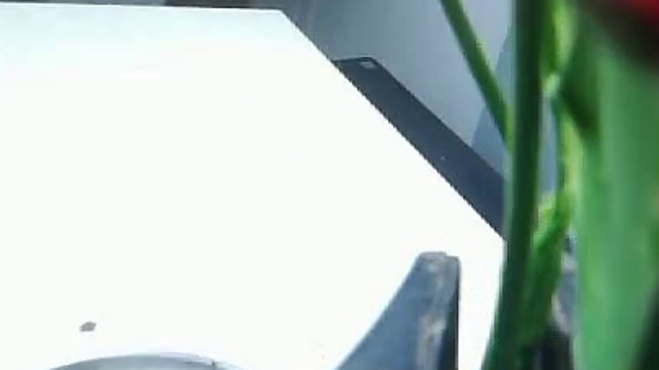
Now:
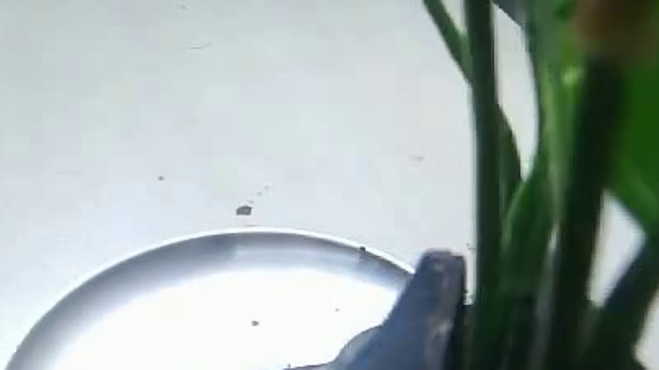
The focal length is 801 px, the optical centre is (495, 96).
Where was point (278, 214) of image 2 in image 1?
[123, 330]
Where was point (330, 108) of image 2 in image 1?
[167, 198]
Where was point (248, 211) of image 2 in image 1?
[92, 327]
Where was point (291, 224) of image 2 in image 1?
[137, 340]
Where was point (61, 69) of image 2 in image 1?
out of view
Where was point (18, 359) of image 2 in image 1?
out of view
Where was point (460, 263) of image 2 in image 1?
on the gripper
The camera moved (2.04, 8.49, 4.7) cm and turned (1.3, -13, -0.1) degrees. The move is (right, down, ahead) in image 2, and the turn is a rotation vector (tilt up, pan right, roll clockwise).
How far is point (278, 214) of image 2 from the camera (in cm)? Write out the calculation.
Same point in image 1: (123, 330)
Lens distortion: small
Corrected for the turn = (123, 330) rotated by (-1.3, 13, 0.1) degrees = (324, 331)
Parallax in y = 331 - 214 = 117 px
Pixels from centre = 331 - 96 = 235 px
Depth = (focal length * move down - pixels from centre * move ahead) / parallax = (801 * 8.49 - 235 * 4.7) / 117 = (6800.49 - 1104.5) / 117 = 5695.99 / 117 = 48.7 cm
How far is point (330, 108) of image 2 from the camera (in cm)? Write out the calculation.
Same point in image 1: (167, 198)
Lens distortion: small
Corrected for the turn = (167, 198) rotated by (-1.3, 13, 0.1) degrees = (363, 209)
Parallax in y = 209 - 108 = 101 px
Pixels from centre = 209 - 96 = 113 px
Depth = (focal length * move down - pixels from centre * move ahead) / parallax = (801 * 8.49 - 113 * 4.7) / 101 = (6800.49 - 531.1) / 101 = 6269.39 / 101 = 62.1 cm
